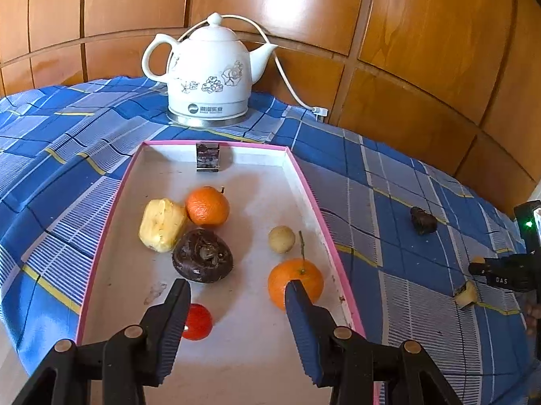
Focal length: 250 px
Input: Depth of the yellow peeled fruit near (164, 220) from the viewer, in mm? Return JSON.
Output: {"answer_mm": 196}
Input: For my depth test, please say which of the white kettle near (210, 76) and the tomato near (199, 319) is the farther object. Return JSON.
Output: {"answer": "white kettle"}
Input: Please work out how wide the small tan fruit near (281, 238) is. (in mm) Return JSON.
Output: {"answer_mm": 23}
